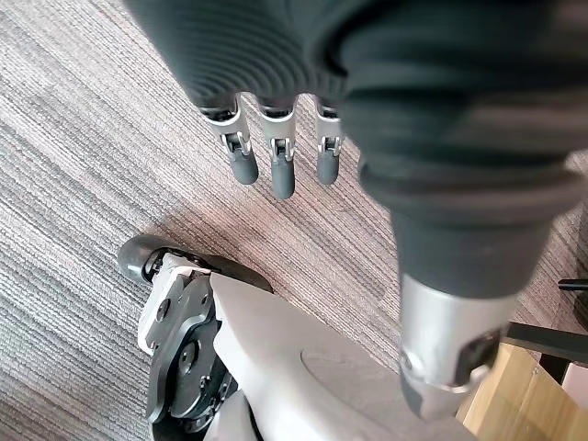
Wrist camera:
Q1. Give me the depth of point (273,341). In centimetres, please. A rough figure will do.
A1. 9 centimetres

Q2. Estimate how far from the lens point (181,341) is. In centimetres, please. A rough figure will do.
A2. 15 centimetres

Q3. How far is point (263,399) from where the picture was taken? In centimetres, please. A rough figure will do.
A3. 7 centimetres

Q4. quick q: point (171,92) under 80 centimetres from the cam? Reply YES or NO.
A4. YES

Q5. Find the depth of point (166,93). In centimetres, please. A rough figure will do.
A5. 45 centimetres

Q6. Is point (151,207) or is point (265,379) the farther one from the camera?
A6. Point (151,207)

